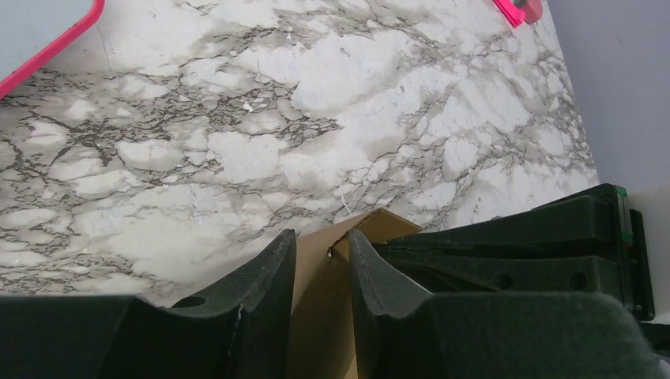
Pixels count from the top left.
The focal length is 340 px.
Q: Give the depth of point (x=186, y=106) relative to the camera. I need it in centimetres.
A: 25.3 centimetres
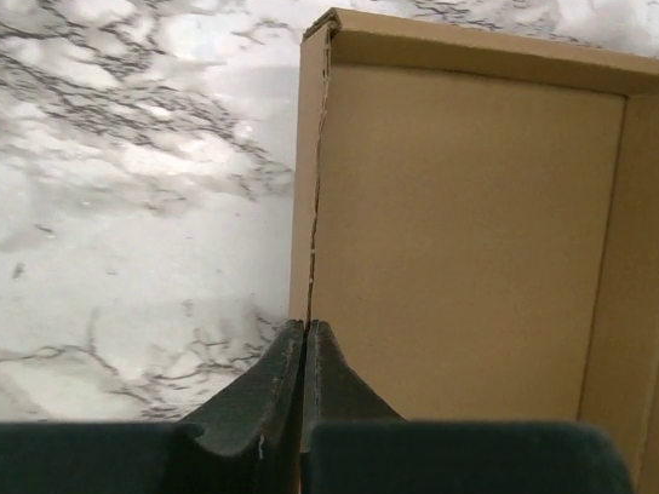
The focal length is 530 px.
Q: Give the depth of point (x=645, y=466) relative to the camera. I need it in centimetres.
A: 18.3 centimetres
